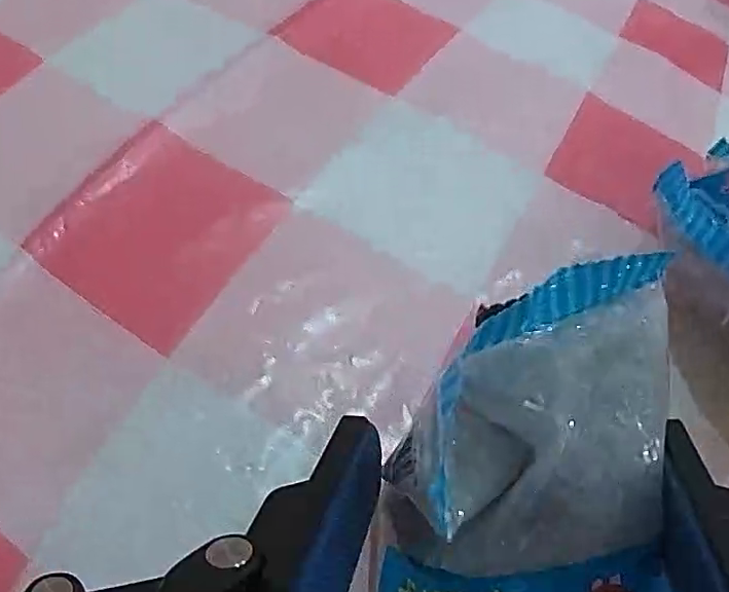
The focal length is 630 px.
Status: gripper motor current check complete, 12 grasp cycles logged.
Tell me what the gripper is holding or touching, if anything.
The gripper's jaws are around a clear plastic bag with blue edges.
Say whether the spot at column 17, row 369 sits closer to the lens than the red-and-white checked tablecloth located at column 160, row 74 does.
Yes
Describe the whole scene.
A clear plastic bag with blue striped edges sits between the dark jaws of a gripper, above a shiny checked tablecloth in red, pink and white. Part of another similar-looking package with a blue edge is visible on the right.
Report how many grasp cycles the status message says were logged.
The status message says 12 grasp cycles were logged.
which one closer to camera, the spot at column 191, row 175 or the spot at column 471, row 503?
the spot at column 471, row 503
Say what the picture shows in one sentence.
The picture shows a gripper with its jaws on either side of a clear and blue plastic package on a red, pink and white checked tablecloth.
